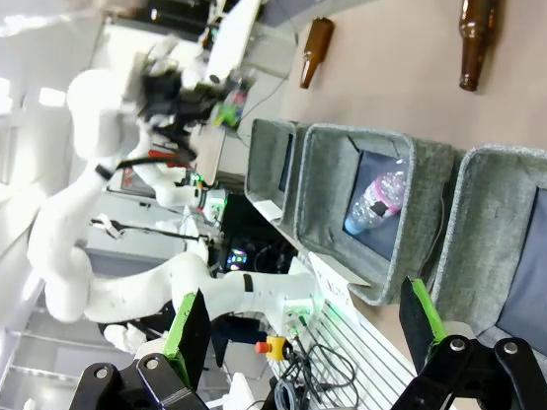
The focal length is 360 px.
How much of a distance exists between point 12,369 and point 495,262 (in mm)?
3865

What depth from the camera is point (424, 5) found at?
530mm

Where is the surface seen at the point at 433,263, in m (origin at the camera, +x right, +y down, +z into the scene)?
(0.214, 0.078, 0.443)

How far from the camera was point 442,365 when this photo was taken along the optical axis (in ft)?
0.295

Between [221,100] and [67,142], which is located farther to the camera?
[67,142]

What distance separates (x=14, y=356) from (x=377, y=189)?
152.37 inches

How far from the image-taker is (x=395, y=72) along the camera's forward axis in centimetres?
59.2

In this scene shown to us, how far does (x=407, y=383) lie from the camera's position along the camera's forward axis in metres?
0.617

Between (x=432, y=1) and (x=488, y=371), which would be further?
(x=432, y=1)

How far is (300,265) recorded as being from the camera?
1103 millimetres

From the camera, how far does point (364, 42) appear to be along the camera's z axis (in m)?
0.699

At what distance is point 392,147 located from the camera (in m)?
0.549

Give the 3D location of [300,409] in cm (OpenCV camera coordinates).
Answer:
(7.3, 59.3, 92.2)

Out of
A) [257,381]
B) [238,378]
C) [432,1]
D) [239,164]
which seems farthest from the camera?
[257,381]

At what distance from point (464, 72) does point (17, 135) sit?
3967 millimetres

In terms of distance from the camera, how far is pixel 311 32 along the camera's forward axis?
33.98 inches

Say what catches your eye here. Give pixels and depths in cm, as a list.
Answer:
- basket [477,226]: 33.8 cm

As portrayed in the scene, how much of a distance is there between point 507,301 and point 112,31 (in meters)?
5.729
